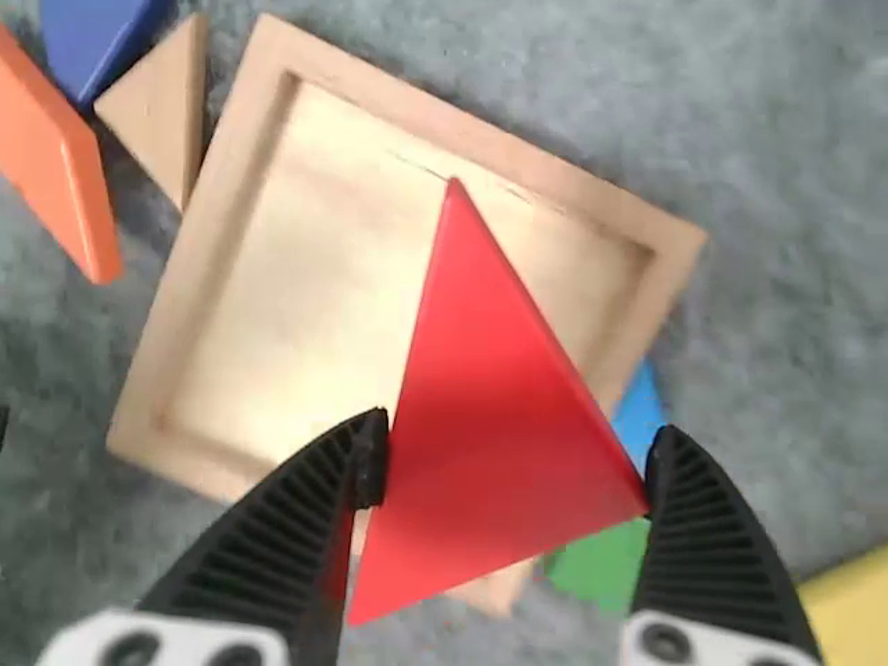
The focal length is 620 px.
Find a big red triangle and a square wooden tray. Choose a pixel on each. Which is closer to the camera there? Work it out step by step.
Big red triangle: at (493, 418), depth ≈ 10.7 cm
Square wooden tray: at (206, 265), depth ≈ 17.2 cm
Compare the depths: 10.7 < 17.2
Closer: big red triangle
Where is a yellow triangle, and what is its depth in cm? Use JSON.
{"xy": [849, 611], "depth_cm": 18.4}
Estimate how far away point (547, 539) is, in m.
0.117
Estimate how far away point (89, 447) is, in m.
0.183
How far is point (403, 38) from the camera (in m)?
0.162
